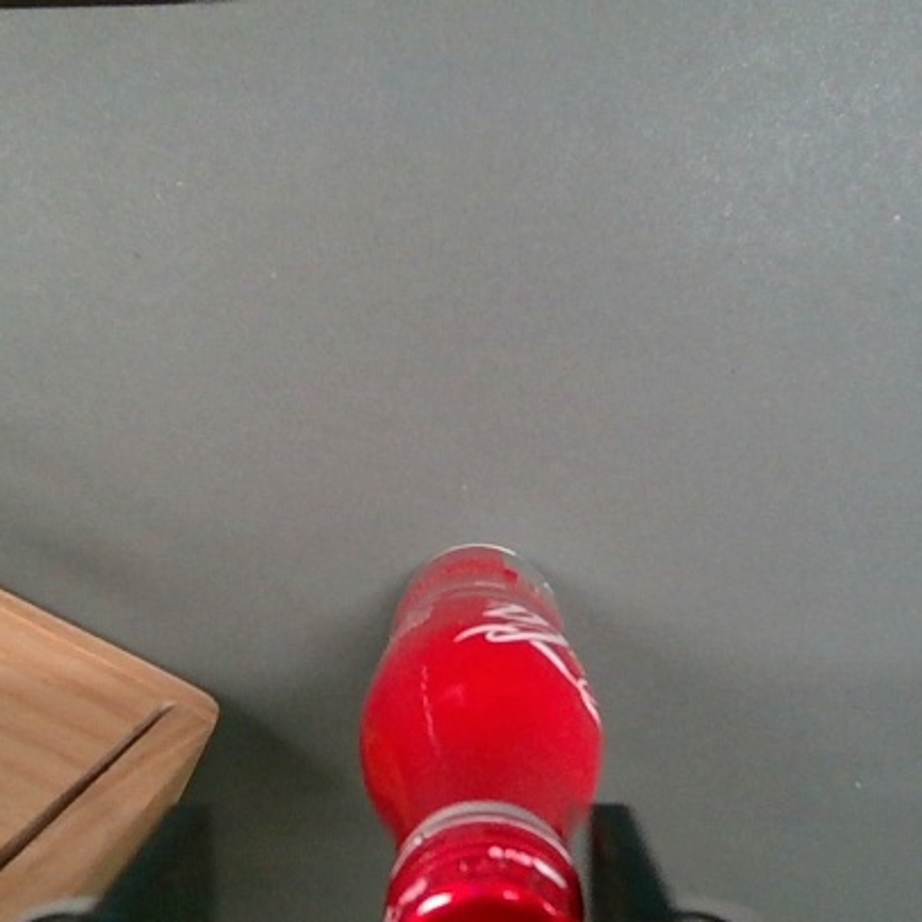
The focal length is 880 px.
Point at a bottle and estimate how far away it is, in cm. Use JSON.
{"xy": [481, 720], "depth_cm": 17.1}
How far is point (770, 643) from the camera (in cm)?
29.9
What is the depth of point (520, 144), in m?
0.273
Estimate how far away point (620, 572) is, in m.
0.295
